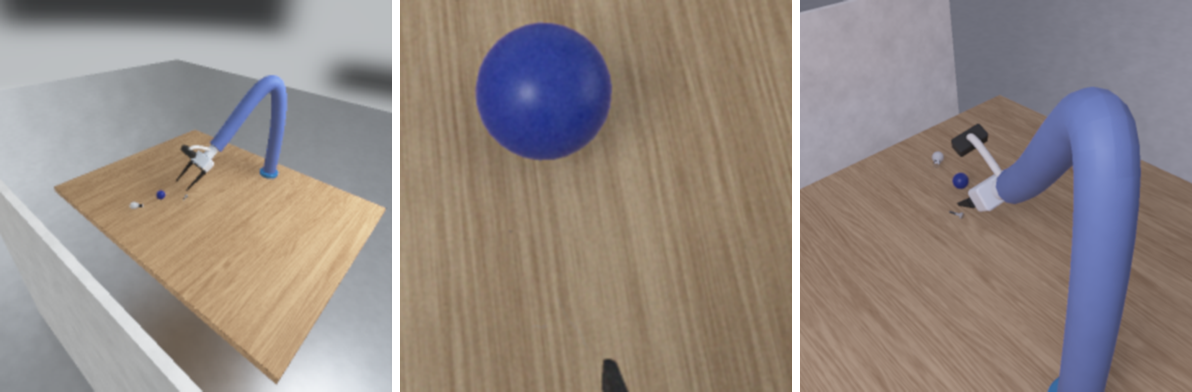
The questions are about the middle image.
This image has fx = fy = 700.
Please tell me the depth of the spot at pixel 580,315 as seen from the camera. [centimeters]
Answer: Roughly 20.2 cm from the viewpoint.
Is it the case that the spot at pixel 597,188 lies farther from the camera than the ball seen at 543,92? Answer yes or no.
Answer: yes
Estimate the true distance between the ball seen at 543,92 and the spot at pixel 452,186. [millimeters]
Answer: Just about 44 mm.
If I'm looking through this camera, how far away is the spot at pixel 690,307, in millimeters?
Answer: Roughly 212 mm.
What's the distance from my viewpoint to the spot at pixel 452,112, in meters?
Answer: The spot at pixel 452,112 sits about 0.216 m away.
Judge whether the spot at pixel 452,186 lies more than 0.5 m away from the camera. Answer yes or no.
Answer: no
